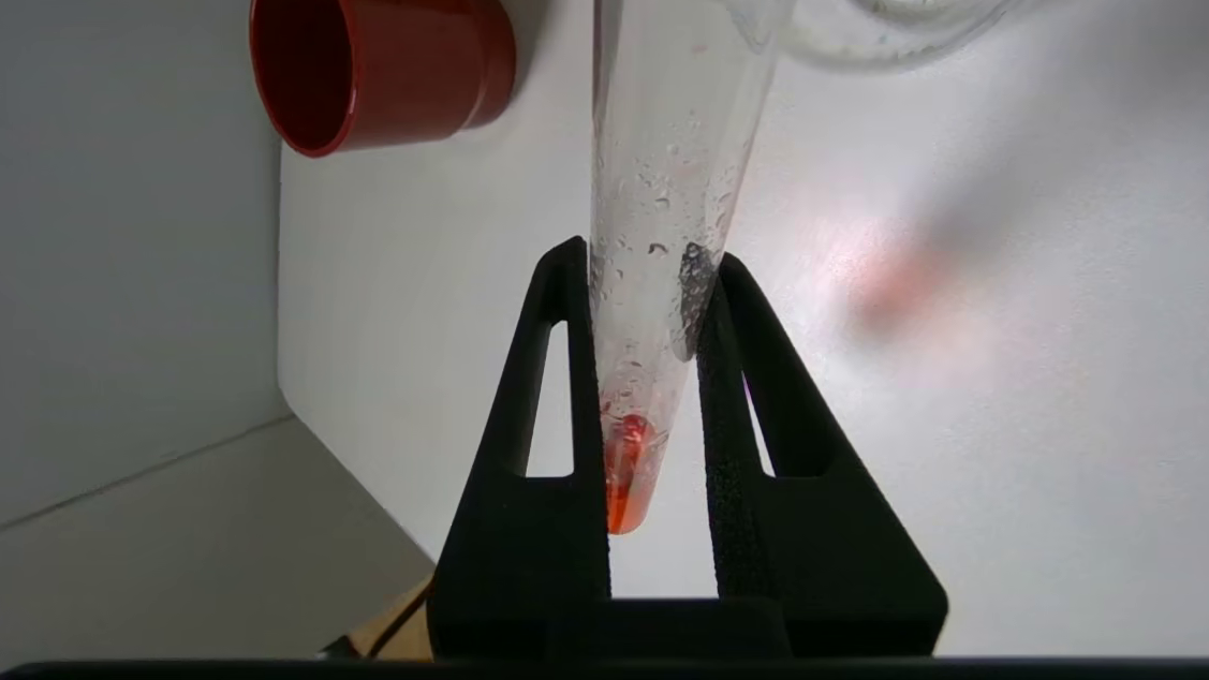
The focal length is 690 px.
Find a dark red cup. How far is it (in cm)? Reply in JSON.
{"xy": [381, 34], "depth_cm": 25.8}
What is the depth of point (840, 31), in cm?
22.3
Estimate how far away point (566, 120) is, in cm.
31.2
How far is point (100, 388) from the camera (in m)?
0.48
